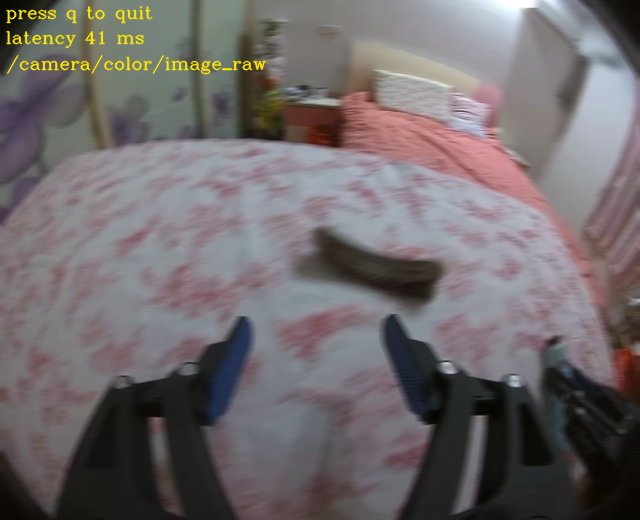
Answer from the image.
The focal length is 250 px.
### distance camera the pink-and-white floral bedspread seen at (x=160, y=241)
0.193 metres

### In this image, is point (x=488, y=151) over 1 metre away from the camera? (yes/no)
yes

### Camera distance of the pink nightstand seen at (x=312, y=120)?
1.696 metres

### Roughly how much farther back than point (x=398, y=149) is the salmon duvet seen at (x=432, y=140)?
0.221 metres

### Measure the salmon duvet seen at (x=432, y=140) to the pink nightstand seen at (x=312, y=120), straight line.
0.928 metres

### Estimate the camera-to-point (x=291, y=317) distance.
0.162 metres

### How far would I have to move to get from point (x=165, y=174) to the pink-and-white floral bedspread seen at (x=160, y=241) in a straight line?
0.137 metres

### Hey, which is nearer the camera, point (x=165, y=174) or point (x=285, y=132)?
point (x=165, y=174)

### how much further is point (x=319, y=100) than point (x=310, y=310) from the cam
1.506 metres

